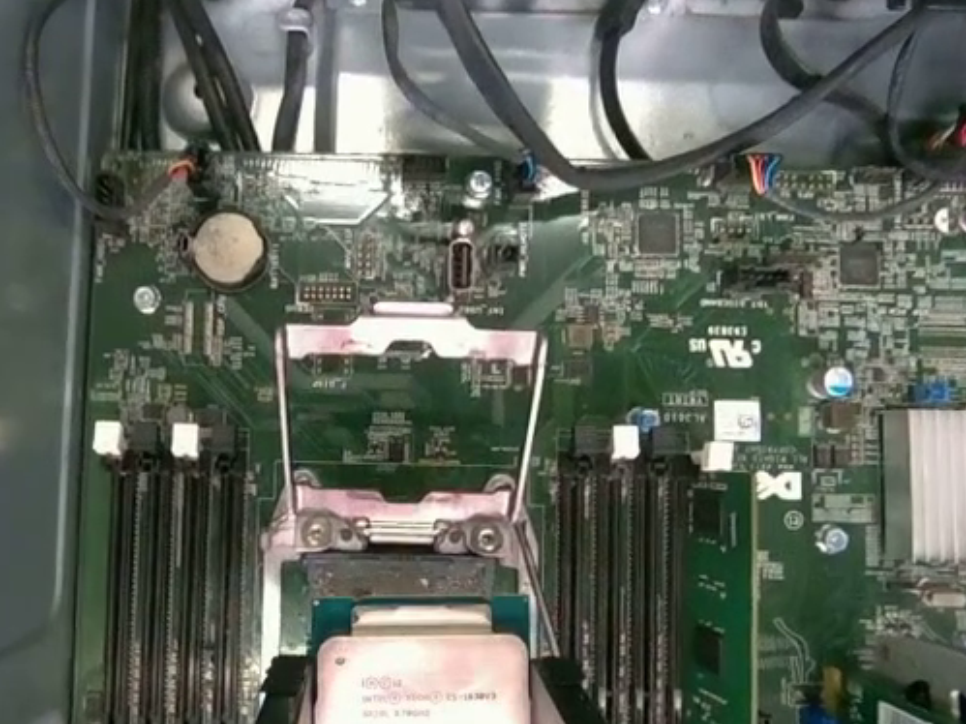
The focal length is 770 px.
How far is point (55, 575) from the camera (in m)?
0.206
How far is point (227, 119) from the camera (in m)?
0.234
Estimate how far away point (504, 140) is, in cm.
23.6
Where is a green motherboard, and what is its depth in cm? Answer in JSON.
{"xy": [723, 577], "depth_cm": 19.1}
